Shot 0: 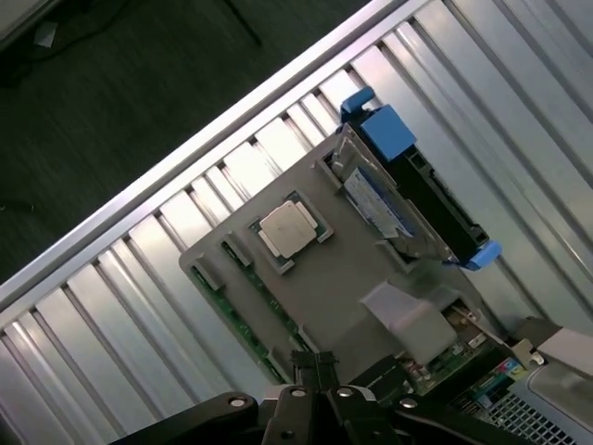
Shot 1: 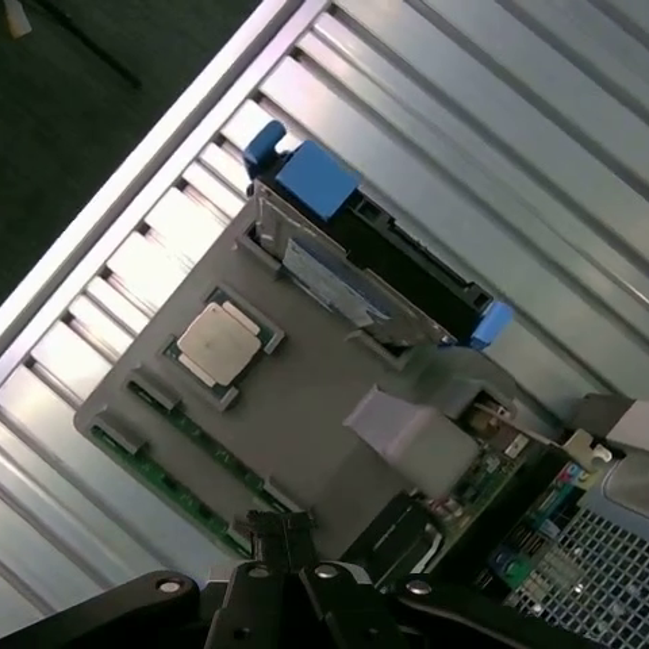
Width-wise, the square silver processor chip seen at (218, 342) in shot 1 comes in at 44 millimetres.
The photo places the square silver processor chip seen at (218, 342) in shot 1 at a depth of 338 millimetres.
